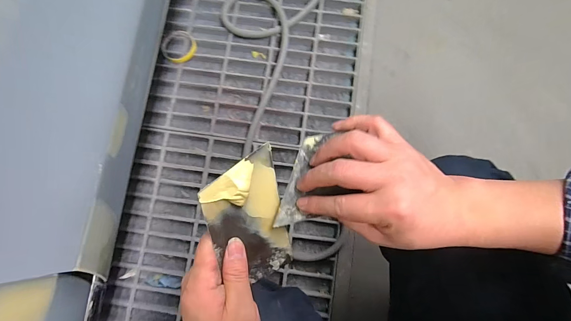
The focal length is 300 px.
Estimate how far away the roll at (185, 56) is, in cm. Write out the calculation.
Edge pixels: (160, 47), (197, 47)
Actual span: about 9.3 cm
Apparent span = 197 - 160 = 37 px
Depth = focal length * actual span / apparent span = 300 * 9.3 / 37 = 75.4 cm
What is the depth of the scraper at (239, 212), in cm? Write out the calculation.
Edge pixels: (233, 165), (257, 280)
Actual span: about 10.2 cm
Apparent span = sqrt((257 - 233)^2 + (280 - 165)^2) = 117 px
Depth = focal length * actual span / apparent span = 300 * 10.2 / 117 = 26.2 cm
